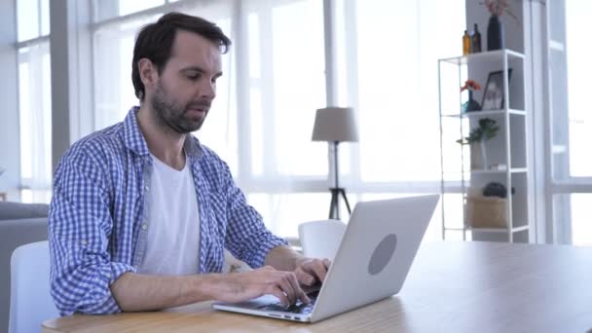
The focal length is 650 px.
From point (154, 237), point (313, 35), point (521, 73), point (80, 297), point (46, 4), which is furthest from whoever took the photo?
point (46, 4)

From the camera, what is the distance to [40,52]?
8242 mm

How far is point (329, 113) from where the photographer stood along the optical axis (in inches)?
186

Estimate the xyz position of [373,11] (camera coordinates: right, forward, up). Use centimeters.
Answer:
(61, 514, 122)

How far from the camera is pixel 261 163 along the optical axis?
589 cm

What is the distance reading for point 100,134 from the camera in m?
1.57

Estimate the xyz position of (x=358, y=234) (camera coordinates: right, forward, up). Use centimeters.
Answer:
(11, 114, -12)

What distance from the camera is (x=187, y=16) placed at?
174 cm

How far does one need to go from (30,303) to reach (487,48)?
139 inches

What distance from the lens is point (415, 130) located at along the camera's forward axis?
4914 mm

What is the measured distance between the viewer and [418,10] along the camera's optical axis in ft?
16.0

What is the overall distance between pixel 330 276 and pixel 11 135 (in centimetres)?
851

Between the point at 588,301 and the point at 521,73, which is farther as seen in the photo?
the point at 521,73

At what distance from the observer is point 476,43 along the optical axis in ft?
13.9

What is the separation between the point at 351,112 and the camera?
188 inches

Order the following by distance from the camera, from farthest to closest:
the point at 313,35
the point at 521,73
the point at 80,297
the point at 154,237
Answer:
the point at 313,35 > the point at 521,73 > the point at 154,237 > the point at 80,297

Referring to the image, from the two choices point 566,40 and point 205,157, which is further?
point 566,40

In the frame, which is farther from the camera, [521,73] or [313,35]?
[313,35]

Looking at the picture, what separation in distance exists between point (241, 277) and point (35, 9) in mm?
8138

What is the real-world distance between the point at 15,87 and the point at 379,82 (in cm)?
571

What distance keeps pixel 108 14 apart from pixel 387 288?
683cm

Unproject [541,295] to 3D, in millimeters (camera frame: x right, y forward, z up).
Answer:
(512, 1360, -269)

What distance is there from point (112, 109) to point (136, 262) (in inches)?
242
